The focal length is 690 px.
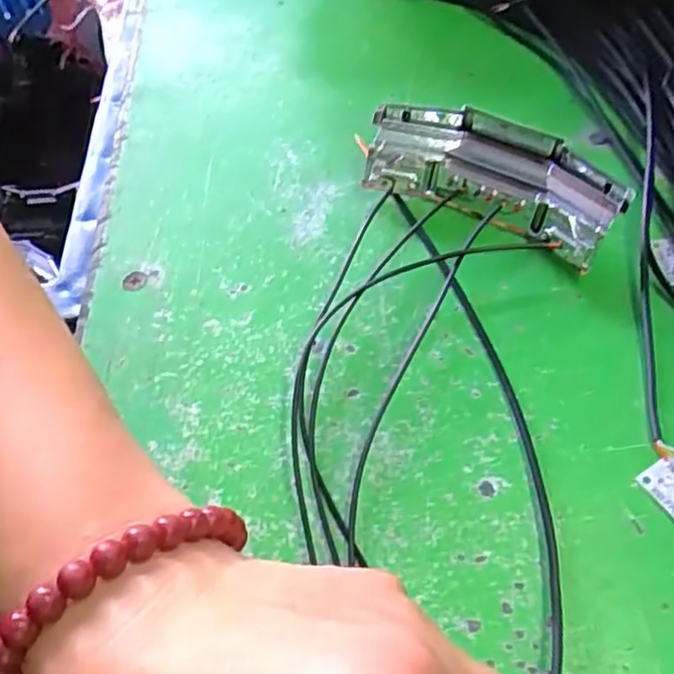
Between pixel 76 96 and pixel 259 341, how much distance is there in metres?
0.720

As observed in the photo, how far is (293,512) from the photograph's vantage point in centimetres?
21.6

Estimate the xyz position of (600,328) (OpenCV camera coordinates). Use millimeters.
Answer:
(93, -3, 244)

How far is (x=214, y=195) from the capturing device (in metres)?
0.292

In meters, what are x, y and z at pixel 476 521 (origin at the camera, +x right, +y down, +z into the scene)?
(0.043, 0.056, 0.210)

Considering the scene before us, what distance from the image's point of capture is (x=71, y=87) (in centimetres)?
84.2

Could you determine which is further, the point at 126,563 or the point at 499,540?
the point at 499,540

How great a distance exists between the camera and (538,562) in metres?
0.203

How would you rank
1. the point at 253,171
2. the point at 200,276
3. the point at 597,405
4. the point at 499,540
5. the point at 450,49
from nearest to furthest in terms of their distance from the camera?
the point at 499,540
the point at 597,405
the point at 200,276
the point at 253,171
the point at 450,49

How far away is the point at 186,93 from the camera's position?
1.087ft

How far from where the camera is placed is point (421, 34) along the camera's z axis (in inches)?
13.59

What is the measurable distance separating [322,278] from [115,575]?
0.461 ft

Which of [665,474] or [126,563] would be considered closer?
[126,563]

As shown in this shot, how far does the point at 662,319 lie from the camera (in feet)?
0.800

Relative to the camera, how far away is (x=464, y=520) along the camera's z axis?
0.691ft

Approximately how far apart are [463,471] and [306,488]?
50 mm

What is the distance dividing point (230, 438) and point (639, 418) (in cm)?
13.5

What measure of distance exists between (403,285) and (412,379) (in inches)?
1.60

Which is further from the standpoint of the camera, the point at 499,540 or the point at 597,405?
the point at 597,405

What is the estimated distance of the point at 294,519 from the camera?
21.5 centimetres

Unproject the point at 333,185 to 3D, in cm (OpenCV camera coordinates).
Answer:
(-0.1, -6.4, 29.1)

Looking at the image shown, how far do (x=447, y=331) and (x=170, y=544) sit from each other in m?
0.125

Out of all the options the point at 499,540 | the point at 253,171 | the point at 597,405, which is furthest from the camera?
the point at 253,171
